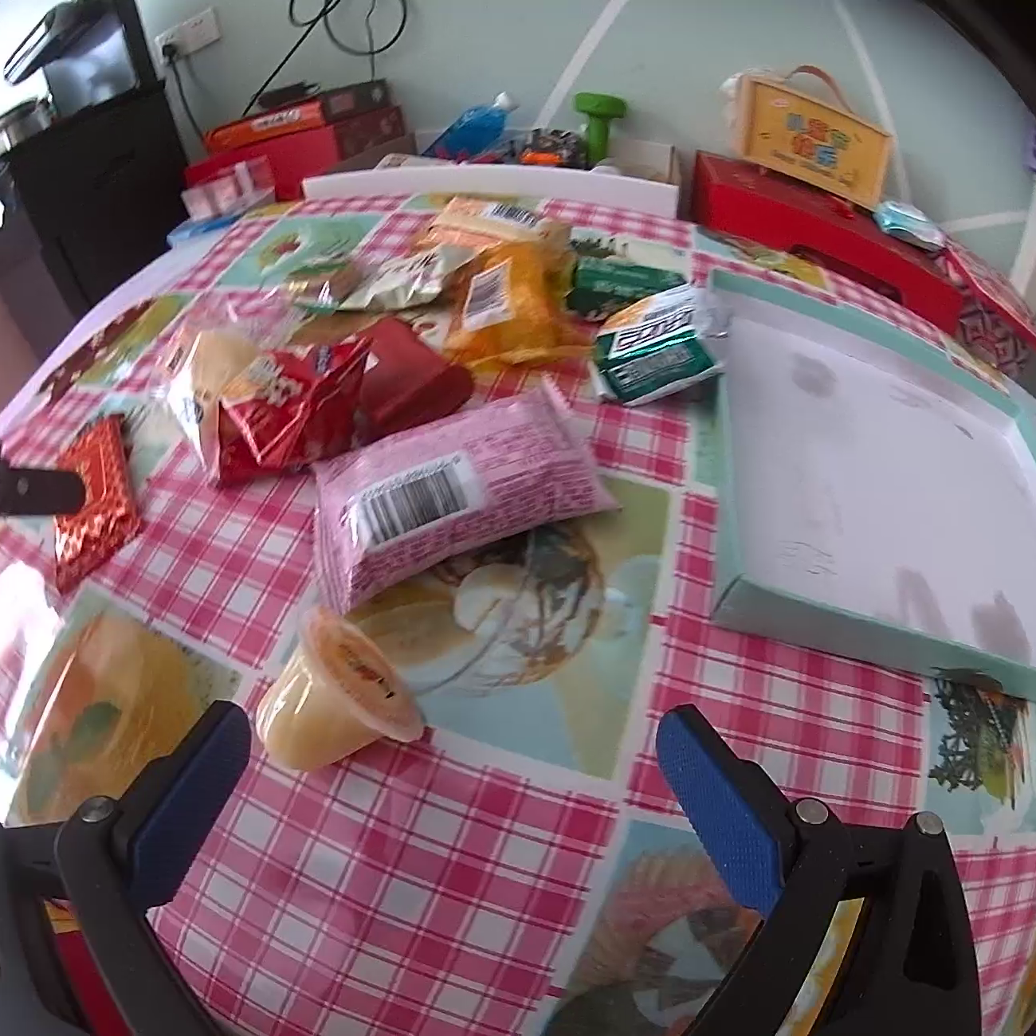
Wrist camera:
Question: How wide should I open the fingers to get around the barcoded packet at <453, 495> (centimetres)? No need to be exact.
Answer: about 5cm

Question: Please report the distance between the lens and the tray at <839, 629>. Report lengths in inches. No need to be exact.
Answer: about 5in

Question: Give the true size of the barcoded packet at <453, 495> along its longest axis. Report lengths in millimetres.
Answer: about 101mm

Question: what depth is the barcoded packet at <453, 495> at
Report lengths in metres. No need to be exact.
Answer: about 0.15m

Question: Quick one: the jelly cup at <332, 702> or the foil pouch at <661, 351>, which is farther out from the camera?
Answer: the foil pouch

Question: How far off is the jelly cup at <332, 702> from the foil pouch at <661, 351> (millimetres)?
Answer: about 179mm

